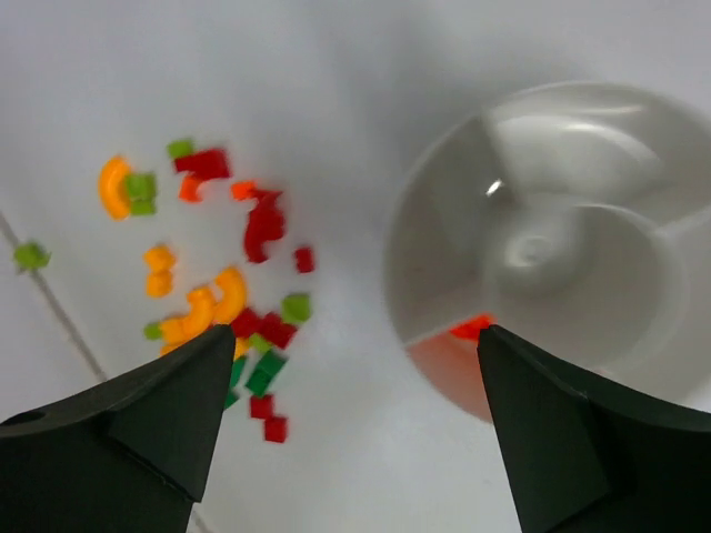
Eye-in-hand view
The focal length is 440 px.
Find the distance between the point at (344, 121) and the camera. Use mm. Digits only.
270
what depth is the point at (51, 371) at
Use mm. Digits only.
352
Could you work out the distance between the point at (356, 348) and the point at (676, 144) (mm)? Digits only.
215
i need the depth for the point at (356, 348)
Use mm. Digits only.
301
